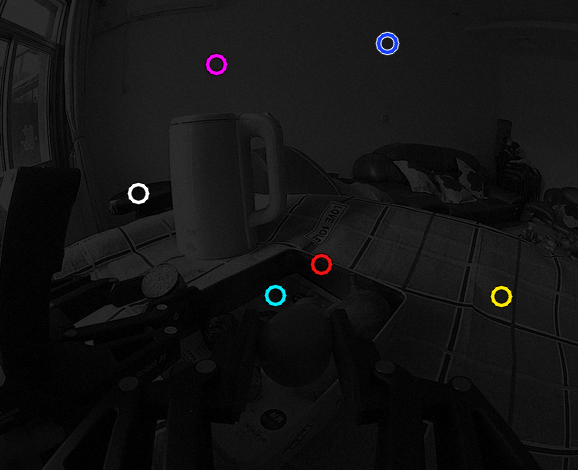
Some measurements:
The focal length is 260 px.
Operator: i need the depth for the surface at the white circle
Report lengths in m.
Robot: About 1.678 m from the camera.
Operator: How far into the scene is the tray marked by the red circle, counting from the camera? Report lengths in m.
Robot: Looks like 0.287 m.
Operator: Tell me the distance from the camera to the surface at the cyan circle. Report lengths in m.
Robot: Depth: 0.294 m.
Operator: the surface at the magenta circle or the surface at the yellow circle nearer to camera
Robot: That would be the surface at the yellow circle.
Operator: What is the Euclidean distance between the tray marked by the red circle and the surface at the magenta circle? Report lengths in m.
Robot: 2.249 m
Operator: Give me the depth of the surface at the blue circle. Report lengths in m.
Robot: Somewhere near 2.139 m.
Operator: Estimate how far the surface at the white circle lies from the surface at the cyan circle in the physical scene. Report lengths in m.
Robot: That's roughly 1.804 m.
